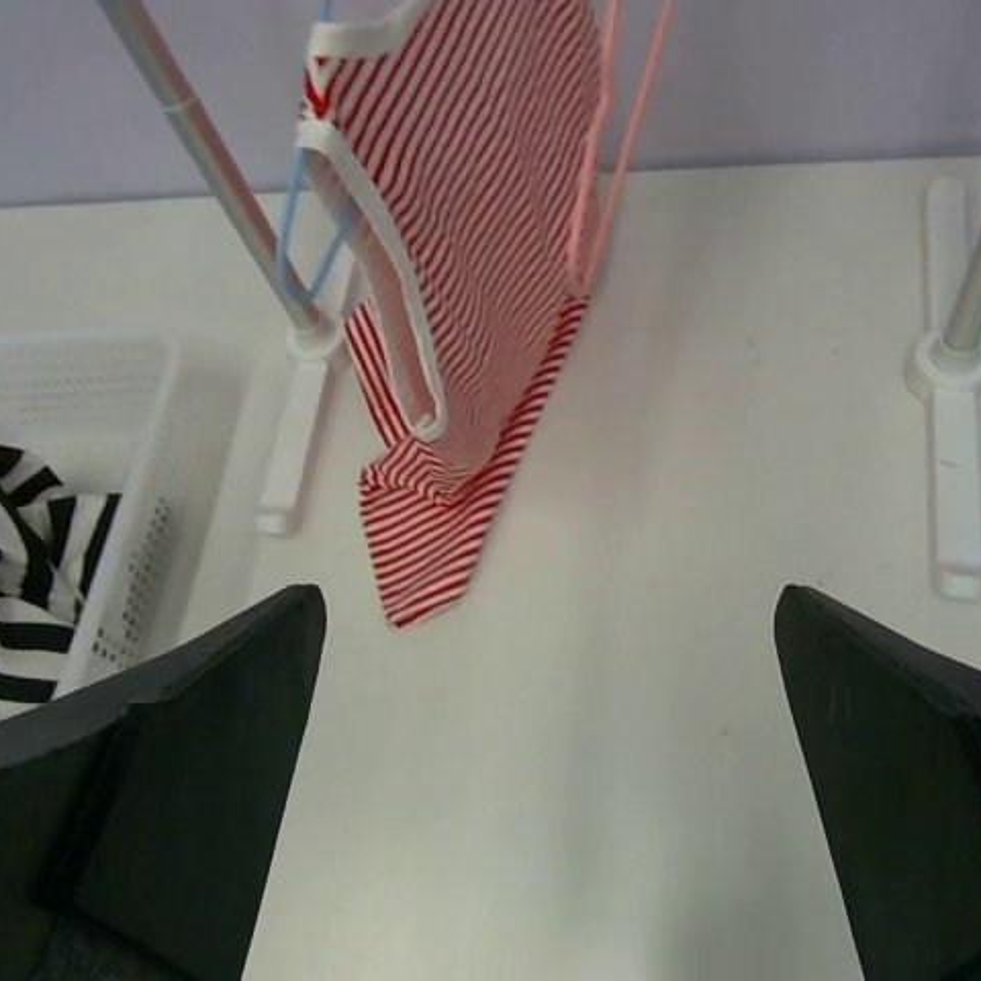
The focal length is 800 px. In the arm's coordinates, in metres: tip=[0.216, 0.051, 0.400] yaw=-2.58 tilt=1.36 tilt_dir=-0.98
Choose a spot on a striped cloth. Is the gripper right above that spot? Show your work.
Striped cloth: at (446, 111)
Going straight down, the gripper lands at: (657, 827)
Offset right in the image ≈ -0.069 m
Offset up in the image ≈ 0.302 m
Image right, in the arm's axes = (cos(yaw), sin(yaw)) = (cos(-2.58), sin(-2.58)) = (-0.846, -0.533)
Image up, in the arm's axes = (-sin(yaw), cos(yaw)) = (0.533, -0.846)
Move = offset right * image right + offset up * image up = -0.069 * (-0.846, -0.533) + 0.302 * (0.533, -0.846) = (0.219, -0.219) m
Goal = tip + move = (0.216, 0.051) + (0.219, -0.219) = (0.435, -0.168) m
Distance to move = sqrt(0.219^2 + (-0.219)^2) = 0.310 m
Lined up (within 0.02 m)? 0.310 >= 0.02, so no
